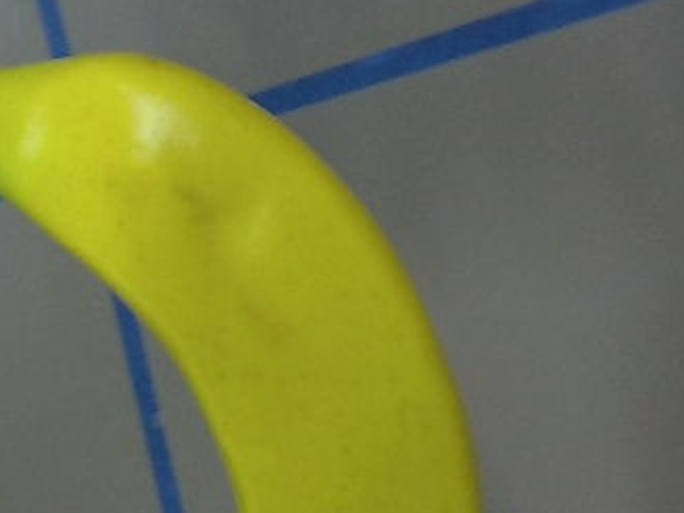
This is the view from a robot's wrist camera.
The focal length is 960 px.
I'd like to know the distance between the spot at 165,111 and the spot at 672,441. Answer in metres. Roughly 0.215 m in a straight line.
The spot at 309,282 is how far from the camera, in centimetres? That's 12.1 cm.
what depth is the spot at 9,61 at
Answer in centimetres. 38.1 cm from the camera.
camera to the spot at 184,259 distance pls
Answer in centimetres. It's roughly 12.1 cm from the lens.
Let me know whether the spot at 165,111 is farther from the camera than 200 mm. nope
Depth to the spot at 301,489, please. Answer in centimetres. That's 12.2 cm.
